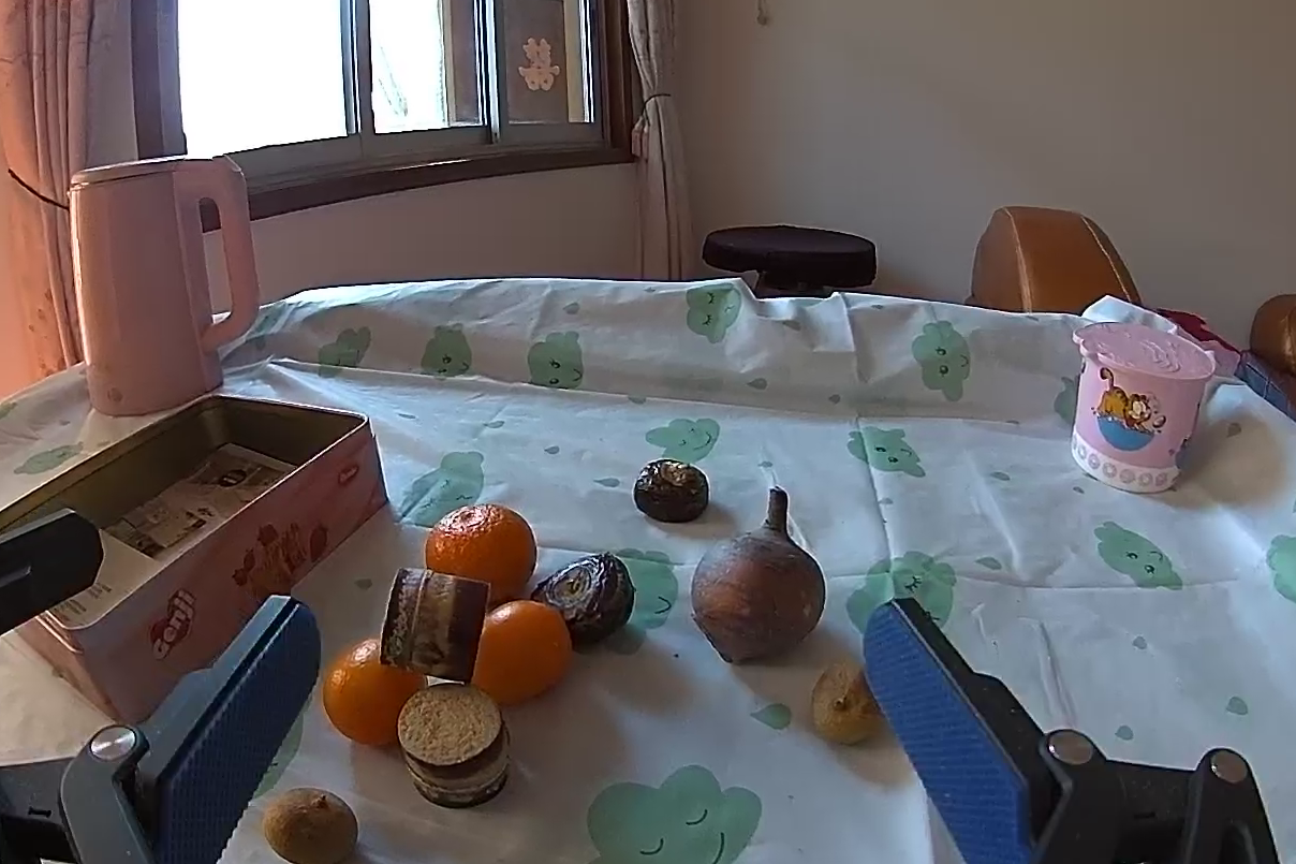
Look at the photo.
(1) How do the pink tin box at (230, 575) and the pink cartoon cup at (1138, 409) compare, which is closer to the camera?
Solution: The pink tin box, by the look of it.
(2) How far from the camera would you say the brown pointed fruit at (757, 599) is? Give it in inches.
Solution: It's 8.4 in away.
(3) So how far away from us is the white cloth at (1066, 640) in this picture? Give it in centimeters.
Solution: About 21.0 cm.
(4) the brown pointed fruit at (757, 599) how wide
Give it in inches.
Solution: Probably around 1.8 in.
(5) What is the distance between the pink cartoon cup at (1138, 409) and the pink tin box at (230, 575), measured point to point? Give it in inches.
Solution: I get 18.8 in.
